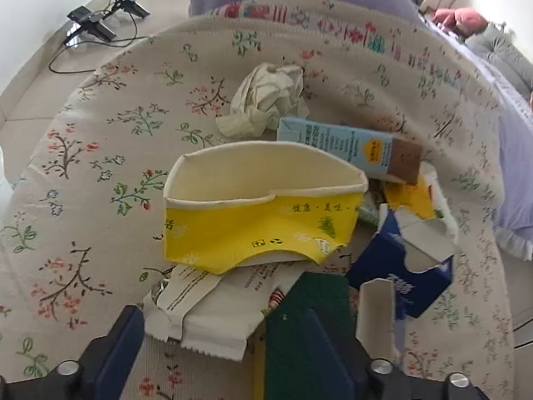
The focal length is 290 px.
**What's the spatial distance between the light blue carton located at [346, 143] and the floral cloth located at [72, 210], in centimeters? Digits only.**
21.3

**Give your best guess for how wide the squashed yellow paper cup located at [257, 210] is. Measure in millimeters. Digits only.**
61

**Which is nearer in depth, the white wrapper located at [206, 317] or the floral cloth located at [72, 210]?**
white wrapper

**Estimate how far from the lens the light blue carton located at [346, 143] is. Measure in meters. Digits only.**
0.200

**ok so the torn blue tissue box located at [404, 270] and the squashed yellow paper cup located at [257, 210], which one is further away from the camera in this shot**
torn blue tissue box

